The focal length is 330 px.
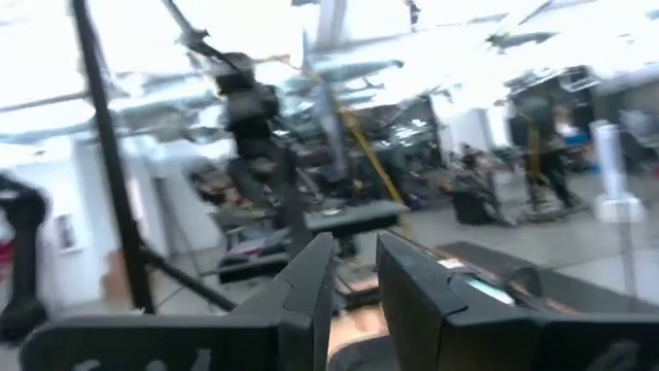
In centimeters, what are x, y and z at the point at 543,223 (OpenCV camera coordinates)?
(261.6, 43.7, 401.7)

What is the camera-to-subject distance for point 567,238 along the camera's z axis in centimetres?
331.6

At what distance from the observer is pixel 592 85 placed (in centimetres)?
426.6

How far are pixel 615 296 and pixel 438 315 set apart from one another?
2771 mm

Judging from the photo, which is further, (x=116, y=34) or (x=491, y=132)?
(x=491, y=132)

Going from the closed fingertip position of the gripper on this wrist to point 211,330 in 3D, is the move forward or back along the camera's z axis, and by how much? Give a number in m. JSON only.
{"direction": "back", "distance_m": 0.075}

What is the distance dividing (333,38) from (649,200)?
13.138ft

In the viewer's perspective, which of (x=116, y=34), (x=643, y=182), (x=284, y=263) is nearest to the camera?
(x=284, y=263)

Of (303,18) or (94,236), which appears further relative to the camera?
(94,236)

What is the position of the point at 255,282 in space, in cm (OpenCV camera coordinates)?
(-25.7, 33.7, 117.0)

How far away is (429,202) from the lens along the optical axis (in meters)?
5.045

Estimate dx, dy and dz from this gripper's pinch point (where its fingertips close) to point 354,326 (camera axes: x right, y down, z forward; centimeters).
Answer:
(4.1, 25.6, 54.6)

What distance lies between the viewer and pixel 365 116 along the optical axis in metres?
4.877

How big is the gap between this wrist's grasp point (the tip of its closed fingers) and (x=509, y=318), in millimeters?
67

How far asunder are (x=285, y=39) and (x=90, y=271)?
12.334ft

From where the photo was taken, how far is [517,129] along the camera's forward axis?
4.193m

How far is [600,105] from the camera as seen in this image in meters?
4.246

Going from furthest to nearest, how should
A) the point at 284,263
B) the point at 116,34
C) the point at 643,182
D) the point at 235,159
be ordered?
the point at 643,182 → the point at 116,34 → the point at 284,263 → the point at 235,159

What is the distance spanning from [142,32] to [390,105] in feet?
10.541

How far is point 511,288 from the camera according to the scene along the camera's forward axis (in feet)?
2.083

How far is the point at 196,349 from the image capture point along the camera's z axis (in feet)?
0.111

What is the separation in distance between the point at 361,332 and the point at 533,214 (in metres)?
4.315

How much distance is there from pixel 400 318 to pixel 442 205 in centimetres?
526.0

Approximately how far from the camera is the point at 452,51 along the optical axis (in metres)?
4.484

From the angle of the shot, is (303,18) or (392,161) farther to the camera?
(392,161)

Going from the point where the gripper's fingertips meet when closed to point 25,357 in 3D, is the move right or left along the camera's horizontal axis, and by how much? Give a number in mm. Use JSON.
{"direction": "left", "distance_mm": 42}

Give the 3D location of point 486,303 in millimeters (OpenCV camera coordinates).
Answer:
(29, 21, 61)
